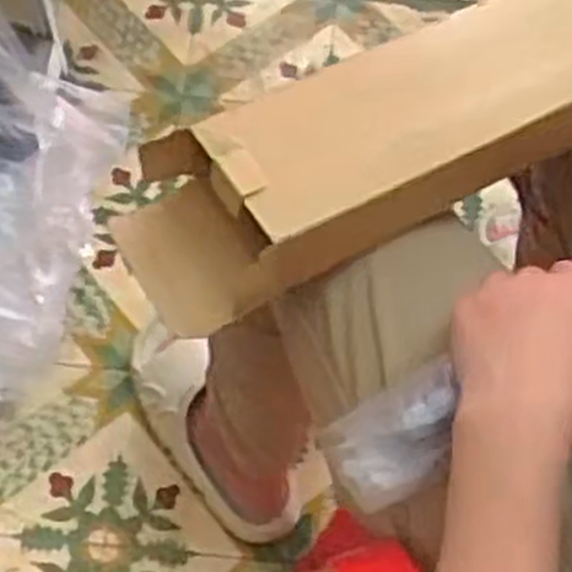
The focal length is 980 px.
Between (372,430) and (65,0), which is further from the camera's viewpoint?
(65,0)

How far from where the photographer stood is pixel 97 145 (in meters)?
1.143

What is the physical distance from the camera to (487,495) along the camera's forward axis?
17.54 inches

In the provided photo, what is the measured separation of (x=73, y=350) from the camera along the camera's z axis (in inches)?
45.88

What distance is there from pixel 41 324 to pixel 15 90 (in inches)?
10.33

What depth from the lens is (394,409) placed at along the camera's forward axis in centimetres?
52.7

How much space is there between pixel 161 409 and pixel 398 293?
0.516m

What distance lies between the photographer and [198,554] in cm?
108.0

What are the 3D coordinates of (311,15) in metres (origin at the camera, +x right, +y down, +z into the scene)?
(0.036, -0.388, 1.393)

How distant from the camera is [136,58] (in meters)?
1.319

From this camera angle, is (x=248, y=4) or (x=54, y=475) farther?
(x=248, y=4)

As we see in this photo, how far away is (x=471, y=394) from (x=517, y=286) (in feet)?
0.273

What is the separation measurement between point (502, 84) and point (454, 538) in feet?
1.000

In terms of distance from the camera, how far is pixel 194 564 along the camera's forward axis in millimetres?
1076

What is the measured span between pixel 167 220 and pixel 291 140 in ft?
0.312

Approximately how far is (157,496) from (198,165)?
56.9 cm

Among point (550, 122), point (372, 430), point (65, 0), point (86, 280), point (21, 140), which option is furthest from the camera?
point (65, 0)

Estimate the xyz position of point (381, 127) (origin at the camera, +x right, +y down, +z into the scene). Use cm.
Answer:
(5.8, -9.6, 59.1)

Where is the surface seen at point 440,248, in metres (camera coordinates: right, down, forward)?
(0.100, -0.024, 0.635)

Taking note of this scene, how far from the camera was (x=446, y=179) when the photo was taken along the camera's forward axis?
594 millimetres

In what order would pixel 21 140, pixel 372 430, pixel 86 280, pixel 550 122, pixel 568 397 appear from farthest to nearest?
1. pixel 86 280
2. pixel 21 140
3. pixel 550 122
4. pixel 372 430
5. pixel 568 397

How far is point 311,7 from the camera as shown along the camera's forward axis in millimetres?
1395

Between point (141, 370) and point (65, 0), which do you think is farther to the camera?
point (65, 0)
